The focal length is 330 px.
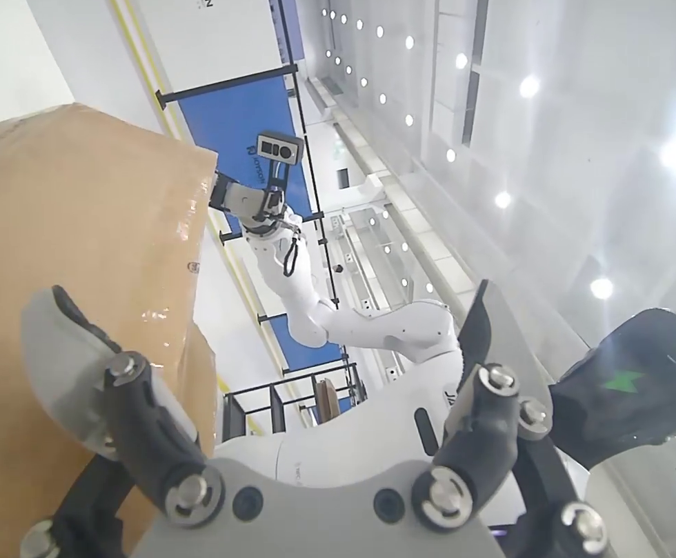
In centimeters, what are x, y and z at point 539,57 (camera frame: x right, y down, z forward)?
(248.6, -272.6, 396.2)

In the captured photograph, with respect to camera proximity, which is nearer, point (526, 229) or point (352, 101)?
point (526, 229)

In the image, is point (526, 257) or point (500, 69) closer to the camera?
point (500, 69)

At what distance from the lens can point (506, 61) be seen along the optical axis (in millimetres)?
4341

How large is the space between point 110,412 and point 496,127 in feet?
19.002

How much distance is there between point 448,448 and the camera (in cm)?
7.1

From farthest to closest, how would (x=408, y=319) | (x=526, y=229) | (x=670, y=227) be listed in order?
(x=526, y=229) > (x=670, y=227) > (x=408, y=319)

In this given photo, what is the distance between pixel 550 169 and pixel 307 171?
3326 millimetres

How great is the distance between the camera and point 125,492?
0.081 m

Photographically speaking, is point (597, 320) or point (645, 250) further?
point (597, 320)

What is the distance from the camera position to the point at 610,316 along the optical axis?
407.3cm

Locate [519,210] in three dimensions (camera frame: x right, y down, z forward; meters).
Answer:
(2.684, -1.019, 4.926)

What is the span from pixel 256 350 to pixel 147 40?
10.488 feet

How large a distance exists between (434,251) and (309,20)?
5053mm

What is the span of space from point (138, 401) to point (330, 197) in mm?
6603

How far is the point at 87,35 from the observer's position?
1.711 m

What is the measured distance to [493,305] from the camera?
108 millimetres

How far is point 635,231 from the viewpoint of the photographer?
11.764 ft

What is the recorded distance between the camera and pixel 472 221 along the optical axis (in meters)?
5.791

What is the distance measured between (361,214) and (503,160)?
2718 mm

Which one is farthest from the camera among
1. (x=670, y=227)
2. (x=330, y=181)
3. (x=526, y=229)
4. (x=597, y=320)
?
(x=330, y=181)

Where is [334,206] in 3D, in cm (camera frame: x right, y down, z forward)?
(-6.3, -141.3, 643.9)

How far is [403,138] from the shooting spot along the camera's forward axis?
665.7 cm
